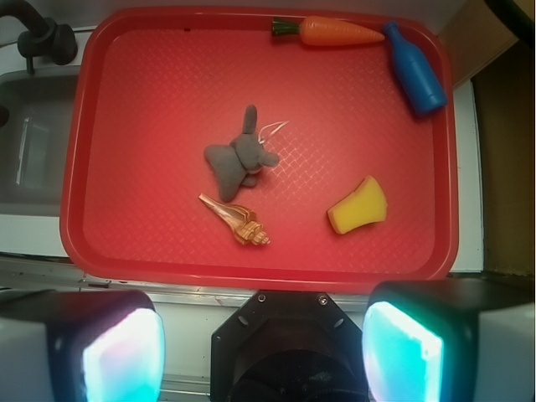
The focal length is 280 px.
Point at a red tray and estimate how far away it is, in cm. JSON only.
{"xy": [93, 167], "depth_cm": 30.0}
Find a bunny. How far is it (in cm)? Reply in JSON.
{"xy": [239, 158], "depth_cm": 27.5}
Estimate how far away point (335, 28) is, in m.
0.29
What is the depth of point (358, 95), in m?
0.31
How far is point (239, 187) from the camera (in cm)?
29.6
